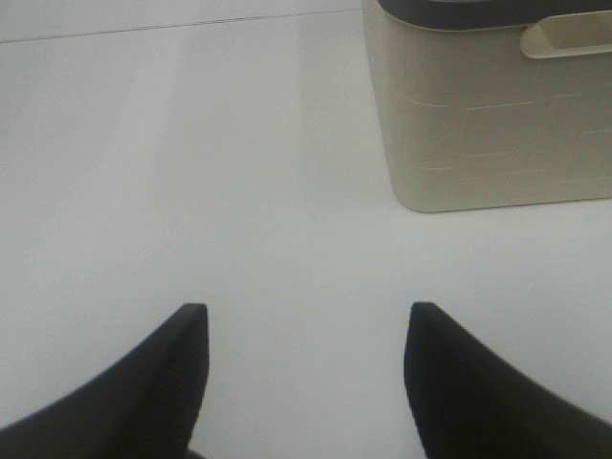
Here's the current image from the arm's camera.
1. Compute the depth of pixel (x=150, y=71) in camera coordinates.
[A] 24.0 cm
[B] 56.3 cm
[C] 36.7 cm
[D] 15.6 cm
B
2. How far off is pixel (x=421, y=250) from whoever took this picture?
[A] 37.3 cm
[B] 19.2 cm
A
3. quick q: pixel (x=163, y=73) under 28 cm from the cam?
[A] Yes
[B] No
B
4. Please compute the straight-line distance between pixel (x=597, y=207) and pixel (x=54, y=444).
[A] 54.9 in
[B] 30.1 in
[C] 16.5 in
C
